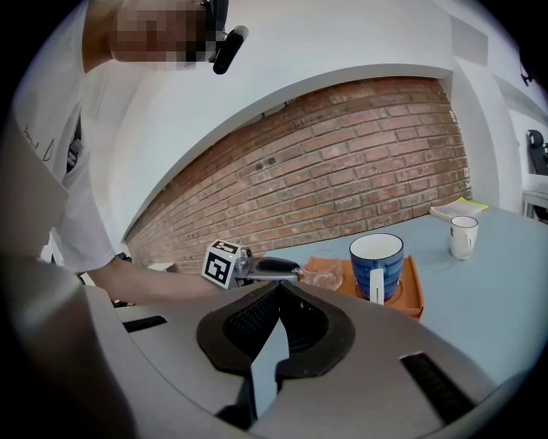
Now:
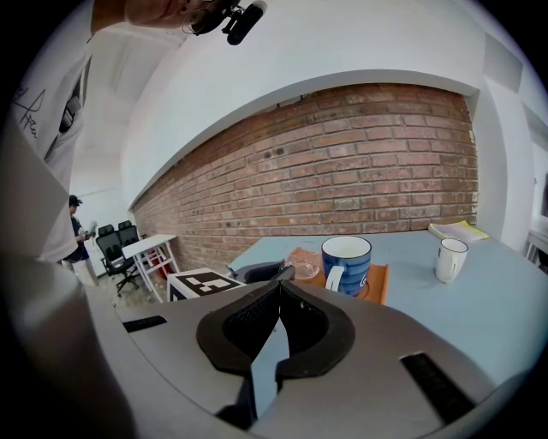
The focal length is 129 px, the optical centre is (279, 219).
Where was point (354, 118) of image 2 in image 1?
[340, 118]
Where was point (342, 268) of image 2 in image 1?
[381, 270]
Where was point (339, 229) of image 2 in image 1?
[344, 230]
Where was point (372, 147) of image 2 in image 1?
[363, 142]
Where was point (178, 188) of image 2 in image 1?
[169, 213]
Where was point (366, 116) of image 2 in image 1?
[352, 113]
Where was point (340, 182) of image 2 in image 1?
[337, 182]
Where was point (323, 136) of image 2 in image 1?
[313, 140]
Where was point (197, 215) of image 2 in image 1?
[193, 239]
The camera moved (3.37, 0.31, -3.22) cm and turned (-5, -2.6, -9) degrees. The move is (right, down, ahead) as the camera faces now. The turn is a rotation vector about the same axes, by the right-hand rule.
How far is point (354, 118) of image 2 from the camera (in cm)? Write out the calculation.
In image 1: (340, 118)
Lens distortion: too large to triangulate
Depth by eye ≈ 42.6 cm
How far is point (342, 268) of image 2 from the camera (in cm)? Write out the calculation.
In image 1: (381, 270)
Lens distortion: too large to triangulate
Depth by eye ≈ 16.2 cm
